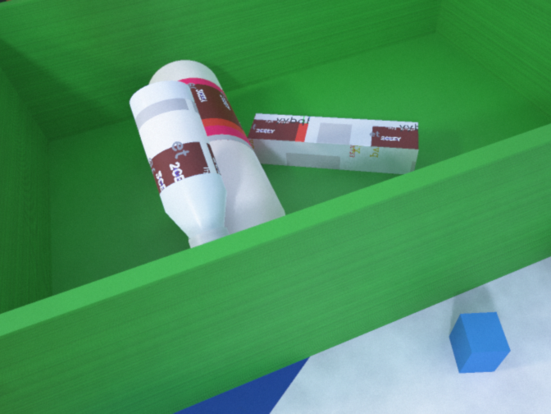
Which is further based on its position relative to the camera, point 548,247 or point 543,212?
point 548,247

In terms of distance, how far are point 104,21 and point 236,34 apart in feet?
0.509

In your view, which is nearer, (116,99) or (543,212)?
(543,212)

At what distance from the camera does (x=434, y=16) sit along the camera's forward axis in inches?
24.98

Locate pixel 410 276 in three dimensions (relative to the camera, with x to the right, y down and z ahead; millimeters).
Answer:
(99, 51, 314)

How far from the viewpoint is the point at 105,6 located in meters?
0.478

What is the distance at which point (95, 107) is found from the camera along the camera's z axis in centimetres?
55.5

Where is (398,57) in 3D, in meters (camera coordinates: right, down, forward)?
(0.179, -0.218, 0.624)

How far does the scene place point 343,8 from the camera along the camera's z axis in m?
0.576

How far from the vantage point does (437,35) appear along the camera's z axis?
65.2 centimetres

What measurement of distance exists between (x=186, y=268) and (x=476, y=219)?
0.195 m

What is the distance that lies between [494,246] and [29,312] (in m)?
0.311

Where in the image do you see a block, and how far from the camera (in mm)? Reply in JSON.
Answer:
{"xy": [479, 342], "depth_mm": 307}

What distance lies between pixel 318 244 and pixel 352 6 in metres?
0.452

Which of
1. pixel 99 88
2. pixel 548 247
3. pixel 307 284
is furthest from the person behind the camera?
pixel 99 88

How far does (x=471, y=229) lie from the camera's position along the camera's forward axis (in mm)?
296

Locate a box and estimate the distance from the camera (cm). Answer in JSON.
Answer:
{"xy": [335, 143], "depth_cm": 45.8}

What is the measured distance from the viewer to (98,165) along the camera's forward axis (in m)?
0.529

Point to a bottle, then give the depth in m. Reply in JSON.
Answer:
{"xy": [181, 159], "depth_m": 0.313}

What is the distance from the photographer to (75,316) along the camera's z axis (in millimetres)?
211
